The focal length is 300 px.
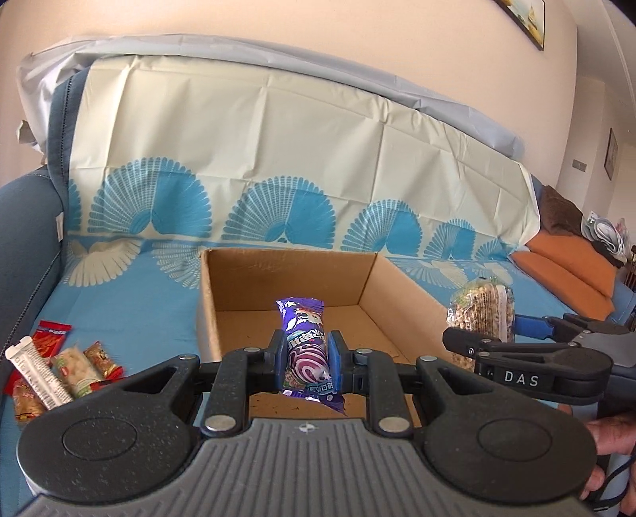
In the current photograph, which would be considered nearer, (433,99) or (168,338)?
(168,338)

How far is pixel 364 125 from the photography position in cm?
66.7

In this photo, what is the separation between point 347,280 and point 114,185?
18.34 inches

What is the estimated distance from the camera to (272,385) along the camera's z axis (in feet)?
0.321

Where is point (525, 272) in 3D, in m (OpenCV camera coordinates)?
(0.915, 0.024, 1.011)

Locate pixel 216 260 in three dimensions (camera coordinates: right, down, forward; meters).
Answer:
(-0.119, -0.008, 0.368)

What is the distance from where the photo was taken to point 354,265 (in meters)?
0.460

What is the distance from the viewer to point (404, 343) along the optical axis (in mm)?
415

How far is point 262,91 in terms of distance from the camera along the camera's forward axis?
1.805 ft

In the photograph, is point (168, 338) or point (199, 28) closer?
point (168, 338)

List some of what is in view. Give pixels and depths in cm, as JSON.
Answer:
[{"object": "blue patterned cover", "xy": [131, 310], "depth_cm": 39.2}, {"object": "purple bar", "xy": [304, 350], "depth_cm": 13.7}, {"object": "box", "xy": [402, 278], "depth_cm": 42.5}]

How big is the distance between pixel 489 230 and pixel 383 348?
84.2 cm

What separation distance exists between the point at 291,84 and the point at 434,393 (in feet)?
2.203

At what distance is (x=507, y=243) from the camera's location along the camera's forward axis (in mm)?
1046

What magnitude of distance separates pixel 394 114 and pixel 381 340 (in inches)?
23.38

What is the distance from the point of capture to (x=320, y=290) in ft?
1.503

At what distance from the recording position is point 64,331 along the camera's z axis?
303 mm

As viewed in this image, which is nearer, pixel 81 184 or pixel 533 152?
pixel 81 184
